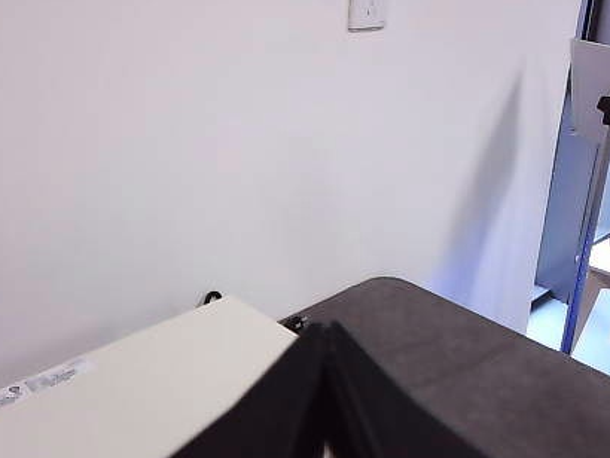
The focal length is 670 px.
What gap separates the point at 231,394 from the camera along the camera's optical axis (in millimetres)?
626

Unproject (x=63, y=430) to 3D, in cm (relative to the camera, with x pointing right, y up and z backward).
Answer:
(-20.1, -16.8, -57.7)

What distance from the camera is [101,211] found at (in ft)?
2.706

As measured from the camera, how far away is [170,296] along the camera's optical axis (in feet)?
3.132

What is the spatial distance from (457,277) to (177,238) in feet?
2.777

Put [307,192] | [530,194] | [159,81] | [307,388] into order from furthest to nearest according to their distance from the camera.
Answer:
[530,194] → [307,192] → [159,81] → [307,388]

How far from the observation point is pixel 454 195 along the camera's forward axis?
1.440m

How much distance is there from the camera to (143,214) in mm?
869

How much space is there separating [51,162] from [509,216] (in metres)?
1.213

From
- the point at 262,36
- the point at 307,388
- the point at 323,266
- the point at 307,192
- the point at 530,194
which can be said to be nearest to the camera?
the point at 307,388

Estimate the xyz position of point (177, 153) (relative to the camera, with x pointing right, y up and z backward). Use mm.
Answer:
(-164, 97, -874)

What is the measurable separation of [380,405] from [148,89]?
764 mm

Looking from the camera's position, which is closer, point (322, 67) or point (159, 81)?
point (159, 81)

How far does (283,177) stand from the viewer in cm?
103.4

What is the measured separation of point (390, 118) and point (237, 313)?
1.846ft

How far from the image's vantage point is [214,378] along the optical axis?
64.9 centimetres

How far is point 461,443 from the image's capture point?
0.275 feet

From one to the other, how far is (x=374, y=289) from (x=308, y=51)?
0.485 metres

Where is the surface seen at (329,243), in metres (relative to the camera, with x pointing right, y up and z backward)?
(0.043, -0.025, -1.179)

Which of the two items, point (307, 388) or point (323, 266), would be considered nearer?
point (307, 388)

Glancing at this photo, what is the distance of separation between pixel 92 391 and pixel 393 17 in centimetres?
75.7

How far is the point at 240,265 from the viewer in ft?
3.396

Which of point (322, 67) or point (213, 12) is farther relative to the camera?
point (322, 67)
